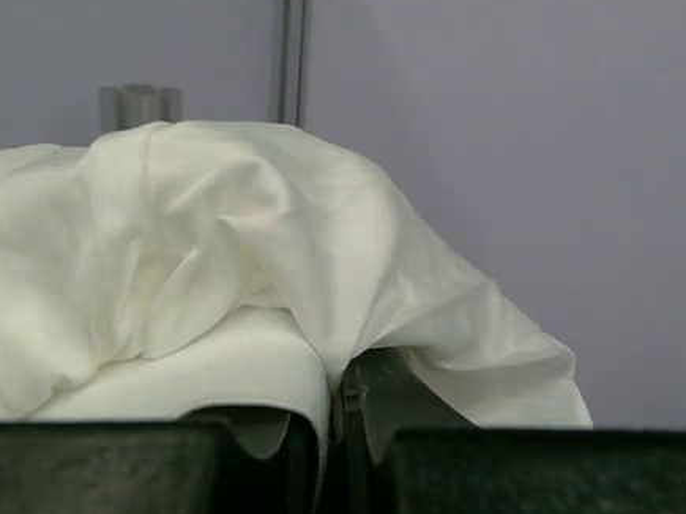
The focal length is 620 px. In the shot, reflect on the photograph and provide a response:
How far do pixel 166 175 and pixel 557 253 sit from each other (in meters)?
0.60

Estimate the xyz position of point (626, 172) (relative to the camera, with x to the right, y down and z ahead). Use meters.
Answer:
(0.283, -0.084, 0.608)

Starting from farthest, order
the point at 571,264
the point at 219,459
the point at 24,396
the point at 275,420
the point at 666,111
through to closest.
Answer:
the point at 571,264 → the point at 666,111 → the point at 24,396 → the point at 275,420 → the point at 219,459

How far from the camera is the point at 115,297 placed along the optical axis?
12.2cm

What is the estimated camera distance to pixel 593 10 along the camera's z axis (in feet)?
1.87

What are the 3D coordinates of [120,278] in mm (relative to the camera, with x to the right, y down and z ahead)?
(-44, 4, 122)

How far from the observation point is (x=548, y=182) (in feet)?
2.10

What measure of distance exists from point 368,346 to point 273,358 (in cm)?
1.7

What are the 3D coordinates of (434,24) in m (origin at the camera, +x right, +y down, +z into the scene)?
(0.095, -0.242, 0.631)

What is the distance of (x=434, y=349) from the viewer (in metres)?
0.12

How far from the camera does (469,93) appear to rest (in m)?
0.64

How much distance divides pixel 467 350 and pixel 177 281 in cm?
6.0

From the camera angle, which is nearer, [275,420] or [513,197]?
[275,420]

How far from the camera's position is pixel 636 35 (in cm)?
56.5

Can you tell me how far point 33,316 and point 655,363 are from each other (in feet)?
2.22

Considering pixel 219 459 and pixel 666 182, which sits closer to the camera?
pixel 219 459

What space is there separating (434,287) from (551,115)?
55.3cm

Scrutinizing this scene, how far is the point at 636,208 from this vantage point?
61.5 centimetres

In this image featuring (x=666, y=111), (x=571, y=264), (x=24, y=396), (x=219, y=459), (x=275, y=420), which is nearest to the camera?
(x=219, y=459)

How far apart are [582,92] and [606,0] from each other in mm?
86

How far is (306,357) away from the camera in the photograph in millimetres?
104

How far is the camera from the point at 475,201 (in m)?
0.68
